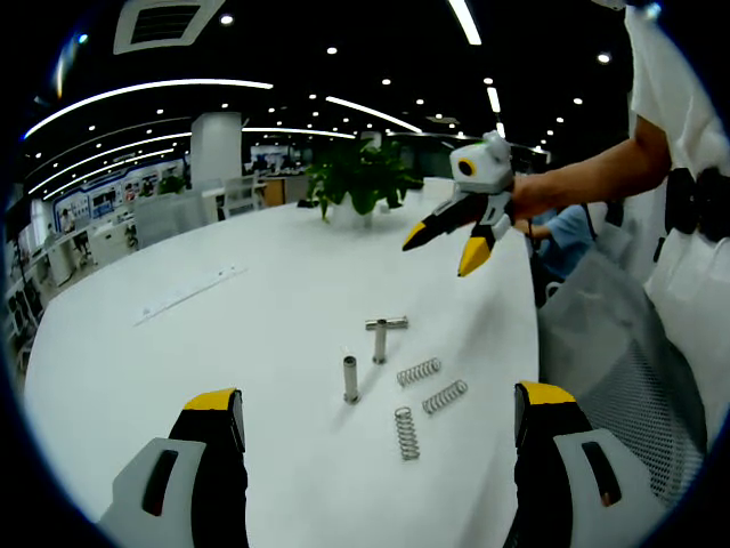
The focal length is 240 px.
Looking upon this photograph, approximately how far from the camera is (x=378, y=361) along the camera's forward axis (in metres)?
0.28

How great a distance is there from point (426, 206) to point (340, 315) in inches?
43.23

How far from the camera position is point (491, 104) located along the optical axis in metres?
3.60

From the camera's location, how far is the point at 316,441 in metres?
0.18

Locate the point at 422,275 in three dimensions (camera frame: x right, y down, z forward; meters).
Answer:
(0.101, -0.006, 0.494)

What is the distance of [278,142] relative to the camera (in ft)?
17.75

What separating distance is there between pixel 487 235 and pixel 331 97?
18.682ft

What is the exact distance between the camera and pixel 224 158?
4289 mm

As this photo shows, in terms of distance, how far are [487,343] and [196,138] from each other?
6.23 m

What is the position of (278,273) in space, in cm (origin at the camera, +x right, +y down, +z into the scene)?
(-20.0, -1.0, 48.0)

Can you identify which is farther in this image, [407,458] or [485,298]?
[485,298]

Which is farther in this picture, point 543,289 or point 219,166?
point 219,166

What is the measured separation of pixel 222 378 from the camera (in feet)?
0.74

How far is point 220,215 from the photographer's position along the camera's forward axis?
2.51 meters

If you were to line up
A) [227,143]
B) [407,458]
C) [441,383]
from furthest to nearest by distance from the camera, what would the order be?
[227,143], [441,383], [407,458]

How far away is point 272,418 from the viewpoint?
19.4 cm

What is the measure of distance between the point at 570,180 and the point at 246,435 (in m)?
0.49
